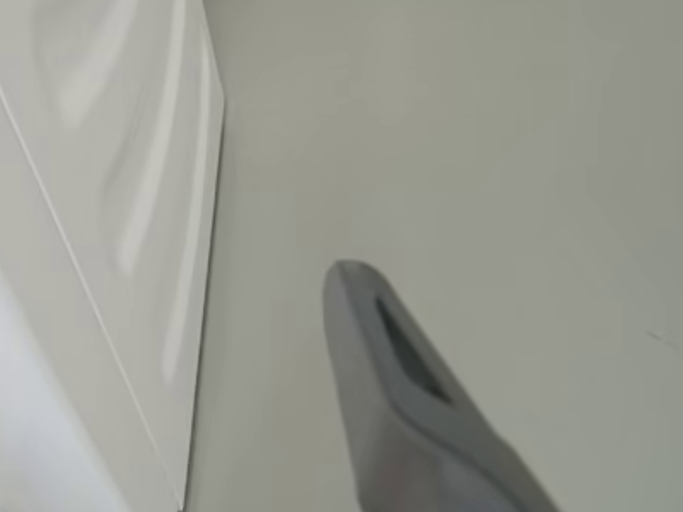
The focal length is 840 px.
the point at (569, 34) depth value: 75.5 centimeters.
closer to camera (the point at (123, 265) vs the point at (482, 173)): The point at (123, 265).
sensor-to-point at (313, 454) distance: 51.0 centimeters.
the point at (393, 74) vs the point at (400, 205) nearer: The point at (400, 205).
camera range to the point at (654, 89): 69.6 centimeters.
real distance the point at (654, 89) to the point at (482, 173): 15.3 centimeters.
